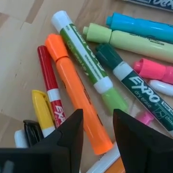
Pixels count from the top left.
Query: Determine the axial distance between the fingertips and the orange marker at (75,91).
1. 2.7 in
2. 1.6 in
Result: 2
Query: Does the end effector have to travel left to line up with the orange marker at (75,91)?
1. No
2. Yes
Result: 2
